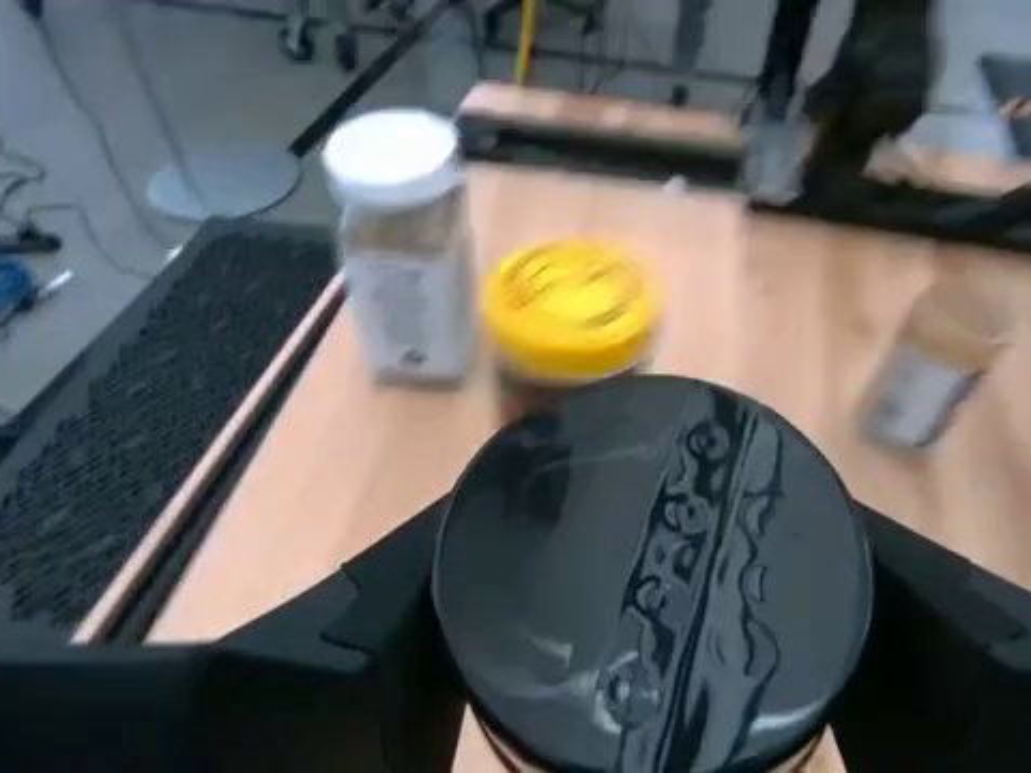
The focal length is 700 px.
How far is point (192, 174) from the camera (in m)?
1.910
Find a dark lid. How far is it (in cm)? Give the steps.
Position in the image: (651, 572)
Edges: (434, 573), (868, 573)
Span in pixels = 868 - 434 = 434 px
Physical span ≈ 4.4 cm
Distance = focal length * physical span / span in pixels = 700 * 4.4 / 434 = 7.1 cm
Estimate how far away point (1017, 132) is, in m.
2.287
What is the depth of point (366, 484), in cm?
27.2
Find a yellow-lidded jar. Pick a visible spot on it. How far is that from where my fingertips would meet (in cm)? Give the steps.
Where the fingertips would meet: at (639, 515), depth ≈ 11.0 cm
Yellow-lidded jar: at (572, 297), depth ≈ 18.5 cm
Forward = object depth - fingertip depth = 18.5 - 11.0 = 7.5 cm
Right of the fingertips ≈ -1.1 cm
Down from the fingertips ≈ -4.5 cm
Straight-line distance = sqrt(forward^2 + right^2 + down^2) = sqrt(7.5^2 + (-1.1)^2 + (-4.5)^2) = 8.8 cm
